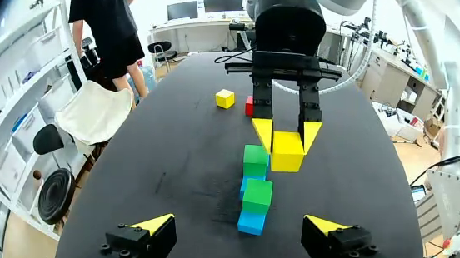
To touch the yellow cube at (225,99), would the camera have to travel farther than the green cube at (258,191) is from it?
yes
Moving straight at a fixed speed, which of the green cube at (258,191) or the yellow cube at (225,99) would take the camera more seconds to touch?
the yellow cube
